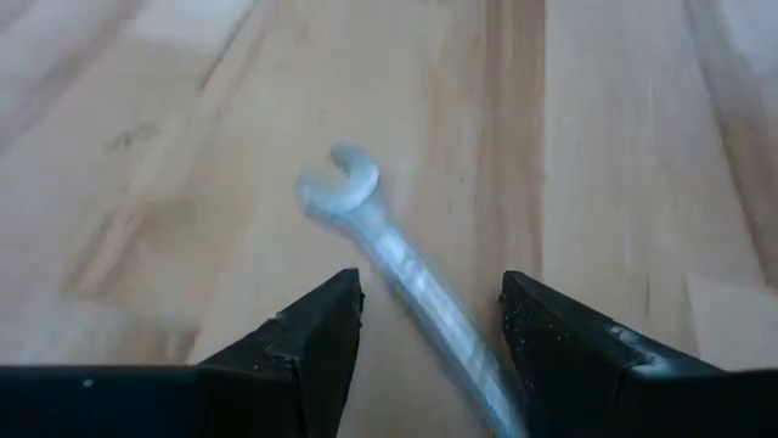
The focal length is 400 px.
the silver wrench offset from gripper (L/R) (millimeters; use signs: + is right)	-24
